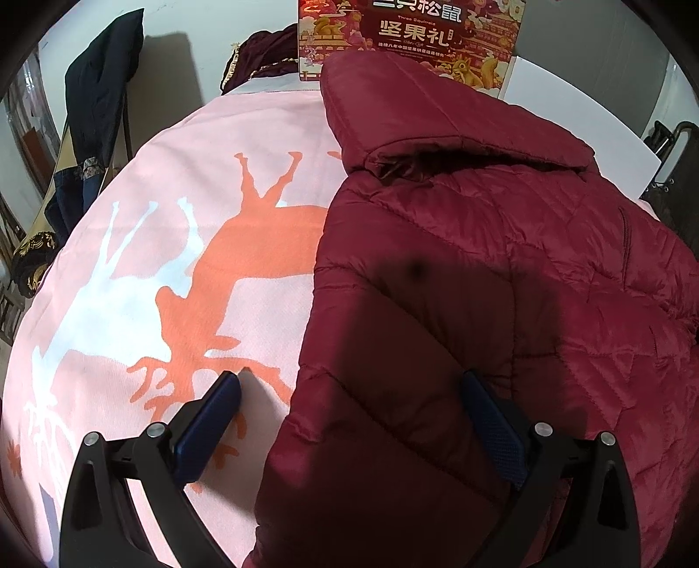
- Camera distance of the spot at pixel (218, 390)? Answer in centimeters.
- 8.8 centimeters.
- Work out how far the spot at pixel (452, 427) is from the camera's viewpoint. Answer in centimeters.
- 9.3 centimeters.
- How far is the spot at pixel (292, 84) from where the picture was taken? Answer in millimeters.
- 377 millimeters.
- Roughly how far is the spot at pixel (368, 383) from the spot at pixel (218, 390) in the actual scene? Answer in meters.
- 0.057 meters.
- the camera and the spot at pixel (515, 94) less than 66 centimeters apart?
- Yep.
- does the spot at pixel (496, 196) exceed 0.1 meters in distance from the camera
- Yep.
